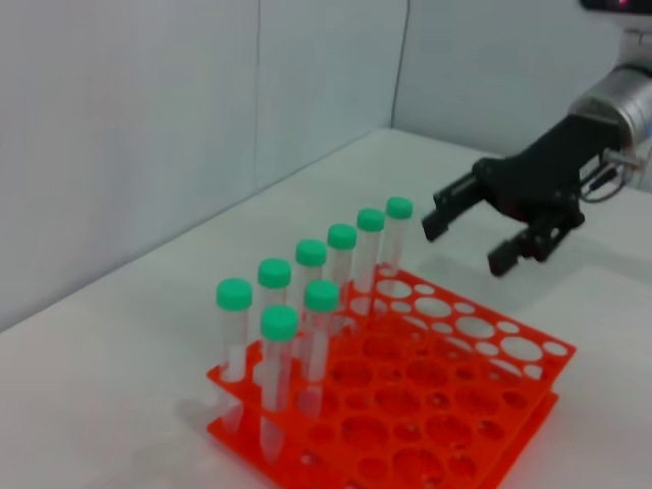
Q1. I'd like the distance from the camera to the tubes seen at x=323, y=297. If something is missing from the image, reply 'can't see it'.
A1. 36.4 cm.

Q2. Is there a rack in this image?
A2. Yes.

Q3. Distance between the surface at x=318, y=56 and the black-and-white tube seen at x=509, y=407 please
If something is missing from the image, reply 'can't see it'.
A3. can't see it

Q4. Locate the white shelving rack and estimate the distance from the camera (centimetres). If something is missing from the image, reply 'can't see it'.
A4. can't see it

